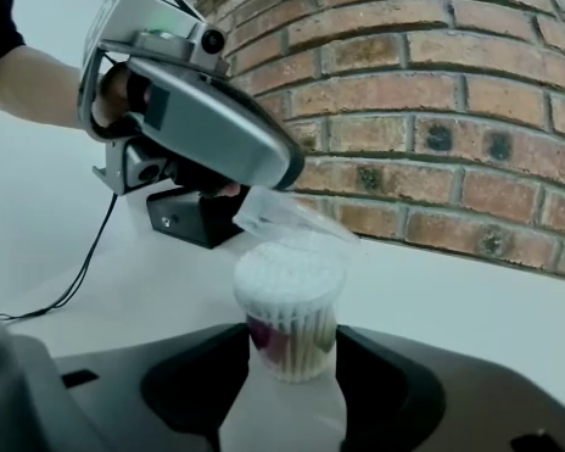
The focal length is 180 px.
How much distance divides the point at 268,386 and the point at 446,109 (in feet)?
1.062

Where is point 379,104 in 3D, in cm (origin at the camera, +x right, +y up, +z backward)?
(12.3, 16.2, -19.9)

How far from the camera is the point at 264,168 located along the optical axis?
0.256ft

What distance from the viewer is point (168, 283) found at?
0.207 m

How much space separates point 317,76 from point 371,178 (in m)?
0.175

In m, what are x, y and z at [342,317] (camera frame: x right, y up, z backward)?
(0.051, -0.078, -0.140)

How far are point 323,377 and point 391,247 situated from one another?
197mm

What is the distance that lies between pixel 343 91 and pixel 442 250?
261 mm

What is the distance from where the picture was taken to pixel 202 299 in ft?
0.583

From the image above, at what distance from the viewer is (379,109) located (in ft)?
0.661

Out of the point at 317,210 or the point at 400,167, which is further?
the point at 317,210

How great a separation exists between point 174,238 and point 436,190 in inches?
17.43

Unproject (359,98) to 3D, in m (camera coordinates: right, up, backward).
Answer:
(0.101, 0.175, -0.211)

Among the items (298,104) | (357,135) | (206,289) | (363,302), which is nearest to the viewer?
(363,302)

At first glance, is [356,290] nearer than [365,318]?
No

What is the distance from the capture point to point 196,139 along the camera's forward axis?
75mm

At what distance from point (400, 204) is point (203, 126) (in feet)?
0.808

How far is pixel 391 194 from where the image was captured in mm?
227

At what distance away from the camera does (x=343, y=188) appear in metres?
0.267

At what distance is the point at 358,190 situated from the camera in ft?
0.835

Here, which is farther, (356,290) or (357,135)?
(357,135)

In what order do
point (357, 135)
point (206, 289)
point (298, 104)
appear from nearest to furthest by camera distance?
point (206, 289) → point (357, 135) → point (298, 104)

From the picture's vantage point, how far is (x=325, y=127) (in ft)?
0.832
